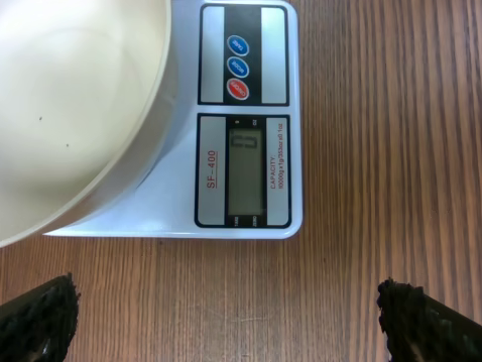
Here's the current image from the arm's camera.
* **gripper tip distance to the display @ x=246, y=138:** 117 millimeters
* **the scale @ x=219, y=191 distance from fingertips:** 101 millimeters
